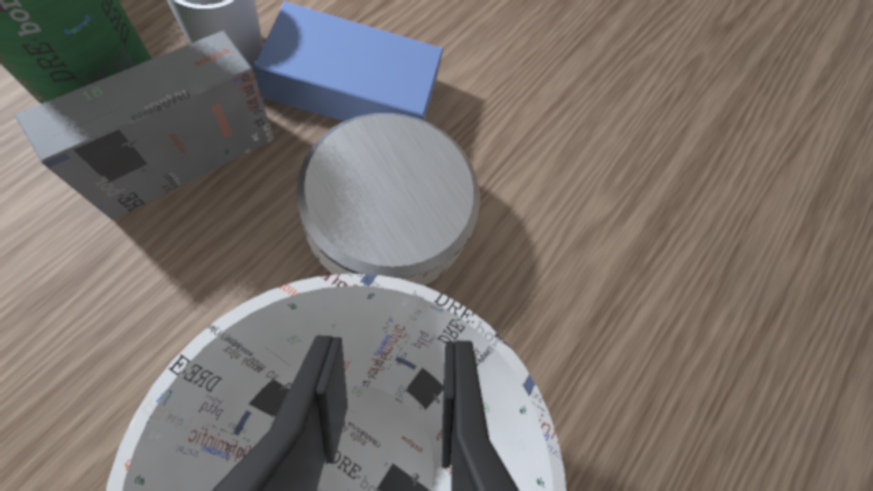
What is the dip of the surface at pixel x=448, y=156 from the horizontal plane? About 0 degrees.
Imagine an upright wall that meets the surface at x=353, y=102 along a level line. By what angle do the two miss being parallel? About 1 degree.
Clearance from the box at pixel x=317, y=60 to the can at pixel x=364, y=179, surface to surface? About 0.6 centimetres.
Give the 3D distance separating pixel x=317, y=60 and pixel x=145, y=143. About 9.2 centimetres.
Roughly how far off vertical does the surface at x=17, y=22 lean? About 0 degrees.
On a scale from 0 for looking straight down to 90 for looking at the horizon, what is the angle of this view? About 22 degrees.
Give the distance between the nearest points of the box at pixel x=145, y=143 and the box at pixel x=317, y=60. About 0.8 centimetres.
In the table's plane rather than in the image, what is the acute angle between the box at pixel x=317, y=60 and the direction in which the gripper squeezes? About 11 degrees.
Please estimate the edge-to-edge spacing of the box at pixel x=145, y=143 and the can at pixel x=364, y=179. About 3.2 centimetres.
